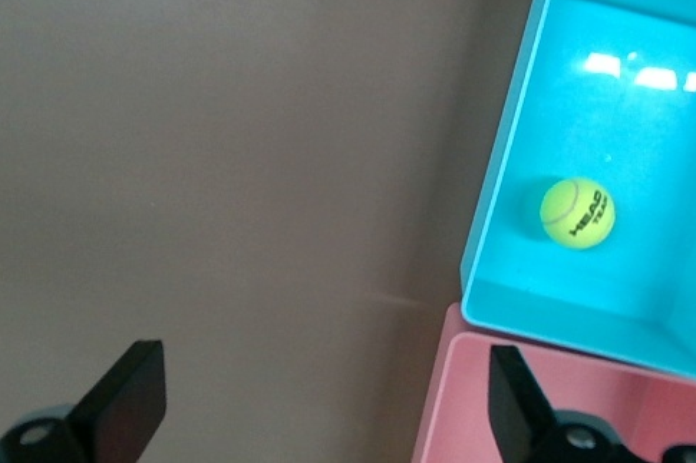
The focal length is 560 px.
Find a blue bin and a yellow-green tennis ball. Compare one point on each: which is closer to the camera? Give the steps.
Blue bin: at (669, 85), depth ~ 54.2 cm
Yellow-green tennis ball: at (576, 209), depth ~ 49.1 cm
Compare the depths: 49.1 < 54.2
Closer to the camera: yellow-green tennis ball
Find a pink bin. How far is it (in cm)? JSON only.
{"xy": [656, 410], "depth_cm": 55.3}
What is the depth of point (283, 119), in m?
0.560
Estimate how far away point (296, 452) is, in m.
0.594
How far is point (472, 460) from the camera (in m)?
0.586
